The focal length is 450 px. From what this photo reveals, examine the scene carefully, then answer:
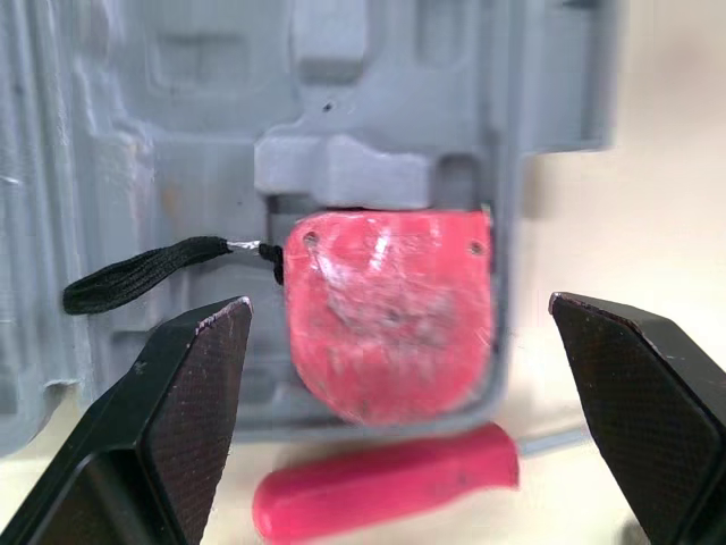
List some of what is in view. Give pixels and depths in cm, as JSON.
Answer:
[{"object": "pink tape measure", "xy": [393, 308], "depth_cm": 10.9}]

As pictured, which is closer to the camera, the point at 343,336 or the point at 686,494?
the point at 686,494

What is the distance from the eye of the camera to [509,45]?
0.12 metres

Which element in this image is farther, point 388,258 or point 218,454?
point 388,258

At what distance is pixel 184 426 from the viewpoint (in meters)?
0.07

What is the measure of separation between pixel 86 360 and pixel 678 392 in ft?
0.44

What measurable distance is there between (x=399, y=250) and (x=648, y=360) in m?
0.06

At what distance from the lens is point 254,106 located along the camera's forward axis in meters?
0.12

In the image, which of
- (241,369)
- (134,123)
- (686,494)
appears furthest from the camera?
(134,123)

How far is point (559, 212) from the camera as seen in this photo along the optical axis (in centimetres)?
14.0

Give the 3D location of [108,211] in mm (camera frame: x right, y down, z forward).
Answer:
(-69, -17, 118)

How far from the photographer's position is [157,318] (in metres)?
0.12

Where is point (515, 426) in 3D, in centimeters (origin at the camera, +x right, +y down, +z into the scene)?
(5.0, 5.1, 14.8)

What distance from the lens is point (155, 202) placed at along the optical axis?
121 millimetres

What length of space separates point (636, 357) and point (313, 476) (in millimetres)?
101

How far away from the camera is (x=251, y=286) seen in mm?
130

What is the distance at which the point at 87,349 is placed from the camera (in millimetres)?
119

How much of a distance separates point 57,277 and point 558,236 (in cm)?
14.6
